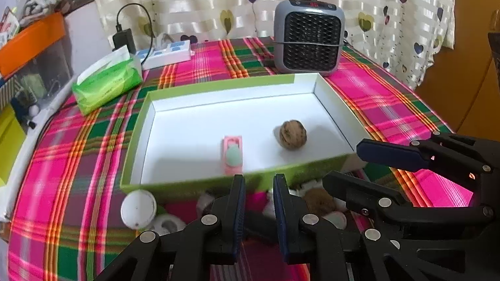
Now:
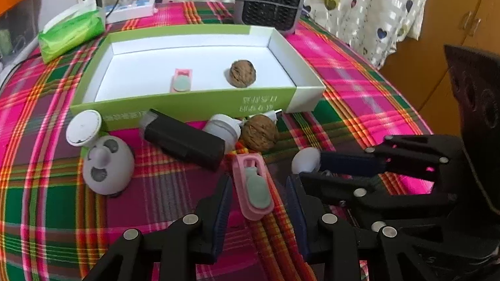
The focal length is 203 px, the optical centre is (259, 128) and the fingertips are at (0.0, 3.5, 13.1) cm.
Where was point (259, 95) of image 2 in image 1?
[312, 167]
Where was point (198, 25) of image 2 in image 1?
[239, 78]
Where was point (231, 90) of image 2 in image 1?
[284, 167]
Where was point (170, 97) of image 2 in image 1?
[225, 179]
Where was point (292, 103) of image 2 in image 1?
[345, 166]
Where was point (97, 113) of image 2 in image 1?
[151, 196]
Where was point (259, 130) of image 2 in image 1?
[314, 206]
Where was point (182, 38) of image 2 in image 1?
[225, 93]
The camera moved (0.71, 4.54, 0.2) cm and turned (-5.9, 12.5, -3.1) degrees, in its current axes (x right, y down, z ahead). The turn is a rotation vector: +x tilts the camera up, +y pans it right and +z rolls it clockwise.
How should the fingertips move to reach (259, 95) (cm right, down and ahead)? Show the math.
In image 1: (312, 167)
Lens distortion: small
Corrected for the turn = (312, 167) rotated by (5.9, -12.5, 3.1) degrees = (265, 146)
Shift in y = 146 - 95 = 51 px
Pixels from centre = 146 - 128 = 18 px
Depth = (focal length · move down - pixels from centre · move ahead) / shift = (203 · 4.54 - 18 · 0.2) / 51 = (921.62 - 3.6) / 51 = 918.02 / 51 = 18.0 cm
Right of the camera = (x - centre x) · depth / focal length = (259 - 259) · 18.0 / 203 = 0.0 cm
Down from the camera = (y - centre y) · depth / focal length = (95 - 128) · 18.0 / 203 = -2.9 cm
From the fingertips = (right, down, depth) - fingertips = (0.0, -2.9, 18.0) - (0.0, 3.5, 13.1) = (0.0, -6.4, 4.9) cm
Is that point where the fingertips would close? no
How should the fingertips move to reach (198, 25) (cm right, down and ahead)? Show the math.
In image 1: (239, 78)
Lens distortion: too large to triangulate
Depth ≈ 23.8 cm
Right of the camera ≈ -8.1 cm
Down from the camera ≈ -13.7 cm
From the fingertips = (right, down, depth) - fingertips = (-8.1, -13.7, 23.8) - (0.0, 3.5, 13.1) = (-8.1, -17.2, 10.7) cm
Is that point where the fingertips would close? no
